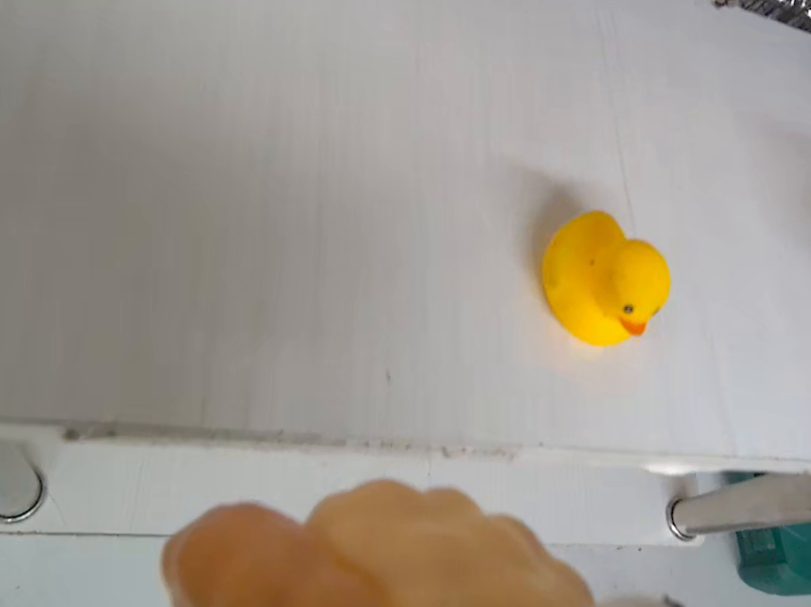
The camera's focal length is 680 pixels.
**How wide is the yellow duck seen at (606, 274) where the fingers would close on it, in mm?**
Approx. 38 mm.

